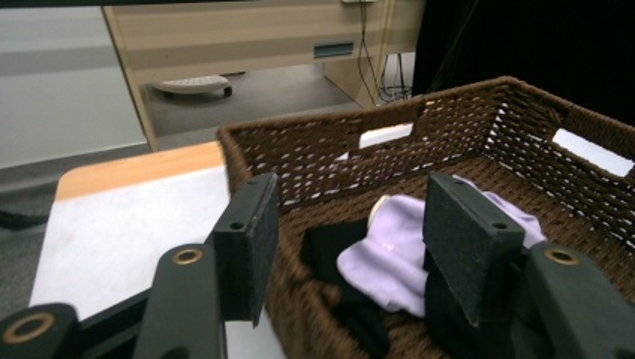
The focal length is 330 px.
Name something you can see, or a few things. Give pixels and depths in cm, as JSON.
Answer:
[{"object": "lilac cloth", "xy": [382, 259], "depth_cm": 29.4}, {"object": "dark cloth", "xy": [330, 247], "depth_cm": 31.7}]

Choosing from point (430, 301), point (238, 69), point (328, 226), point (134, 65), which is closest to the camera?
point (430, 301)

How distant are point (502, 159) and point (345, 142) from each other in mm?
253

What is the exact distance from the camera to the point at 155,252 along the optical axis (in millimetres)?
330

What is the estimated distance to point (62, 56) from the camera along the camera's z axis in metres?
1.150

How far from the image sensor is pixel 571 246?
1.153ft

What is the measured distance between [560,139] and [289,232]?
51.2 cm

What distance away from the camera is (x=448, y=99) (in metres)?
0.395

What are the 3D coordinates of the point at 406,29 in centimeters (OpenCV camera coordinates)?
(45.4, -77.4, 166.0)

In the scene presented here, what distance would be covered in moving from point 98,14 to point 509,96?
132.4cm

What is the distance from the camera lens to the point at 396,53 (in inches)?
67.72

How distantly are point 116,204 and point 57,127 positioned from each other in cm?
122.0

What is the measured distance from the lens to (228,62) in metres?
1.425

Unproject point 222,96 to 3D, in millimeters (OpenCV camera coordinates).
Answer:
(-575, -502, 1953)

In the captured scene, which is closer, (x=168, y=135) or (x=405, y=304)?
(x=405, y=304)

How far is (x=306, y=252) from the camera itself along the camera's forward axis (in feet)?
1.054

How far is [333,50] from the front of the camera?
62.10 inches

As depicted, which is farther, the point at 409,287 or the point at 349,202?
the point at 349,202
